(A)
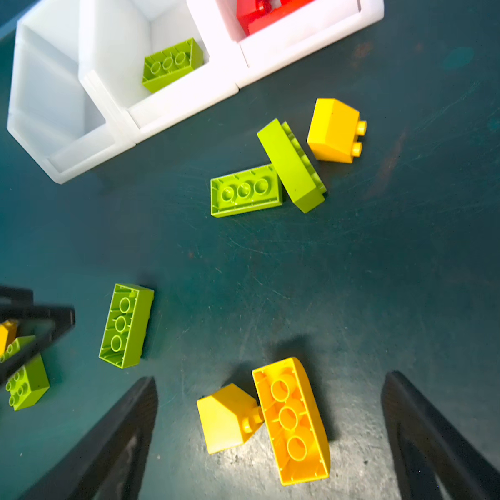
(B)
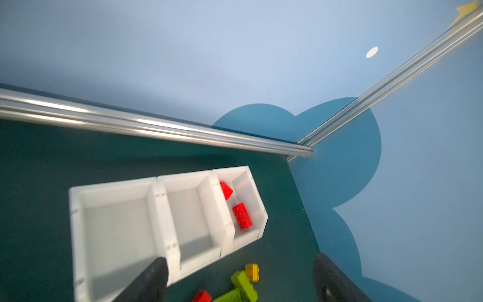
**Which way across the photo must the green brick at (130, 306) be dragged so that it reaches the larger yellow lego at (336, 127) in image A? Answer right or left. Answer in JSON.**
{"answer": "right"}

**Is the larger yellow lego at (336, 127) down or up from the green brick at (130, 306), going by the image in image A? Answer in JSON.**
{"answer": "up"}

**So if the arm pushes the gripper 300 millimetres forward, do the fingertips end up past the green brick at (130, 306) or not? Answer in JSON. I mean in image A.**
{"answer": true}

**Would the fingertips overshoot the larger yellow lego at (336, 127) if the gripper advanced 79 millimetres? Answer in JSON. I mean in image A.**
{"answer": false}

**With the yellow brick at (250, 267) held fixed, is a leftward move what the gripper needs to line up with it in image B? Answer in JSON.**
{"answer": false}

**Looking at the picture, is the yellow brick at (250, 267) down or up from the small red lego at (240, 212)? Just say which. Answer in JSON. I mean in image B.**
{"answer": "down"}

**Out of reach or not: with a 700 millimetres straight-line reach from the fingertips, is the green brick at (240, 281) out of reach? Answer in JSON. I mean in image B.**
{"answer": false}

